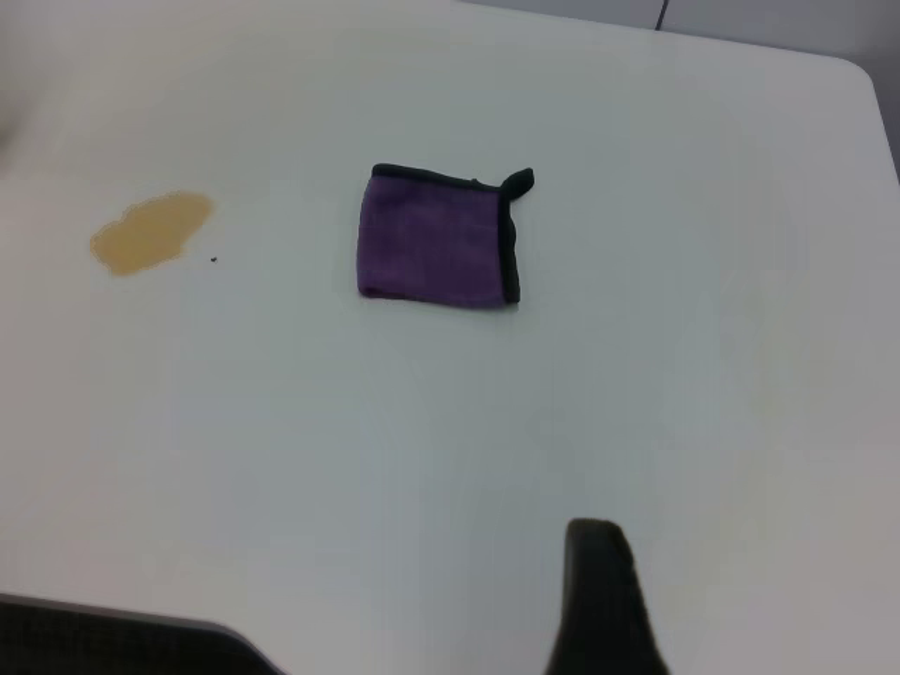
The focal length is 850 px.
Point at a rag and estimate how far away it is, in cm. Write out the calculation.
Position in the image: (438, 236)
Edge pixels: (359, 225), (515, 240)
Span in pixels = sqrt((515 - 359)^2 + (240 - 225)^2) = 157 px
Physical span ≈ 11.2 cm
Depth = focal length * physical span / span in pixels = 850 * 11.2 / 157 = 60.6 cm
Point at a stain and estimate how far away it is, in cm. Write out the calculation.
Position in the image: (151, 231)
Edge pixels: (94, 255), (214, 207)
Span in pixels = sqrt((214 - 94)^2 + (255 - 207)^2) = 129 px
Physical span ≈ 8.8 cm
Depth = focal length * physical span / span in pixels = 850 * 8.8 / 129 = 58.0 cm
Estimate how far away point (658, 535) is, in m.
0.508
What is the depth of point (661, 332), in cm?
59.1
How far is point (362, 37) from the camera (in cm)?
74.2
